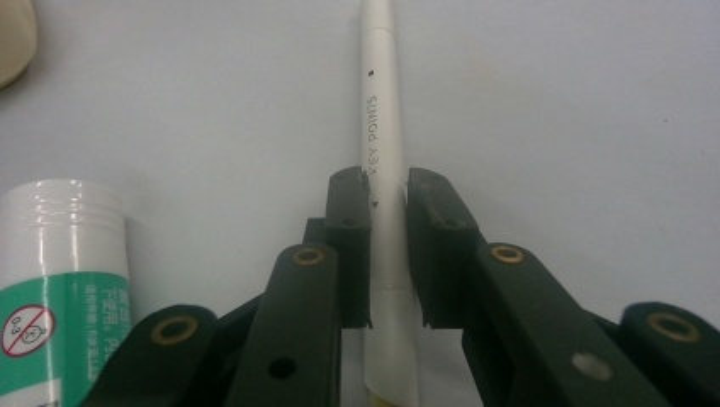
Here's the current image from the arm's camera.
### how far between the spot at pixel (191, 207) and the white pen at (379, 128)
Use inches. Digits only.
2.5

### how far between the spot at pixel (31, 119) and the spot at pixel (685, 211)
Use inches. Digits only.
8.6

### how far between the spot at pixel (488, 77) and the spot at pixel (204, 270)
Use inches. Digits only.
4.7

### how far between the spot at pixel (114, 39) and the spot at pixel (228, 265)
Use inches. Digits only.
4.2

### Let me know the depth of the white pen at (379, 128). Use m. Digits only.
0.106

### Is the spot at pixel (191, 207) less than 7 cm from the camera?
nope

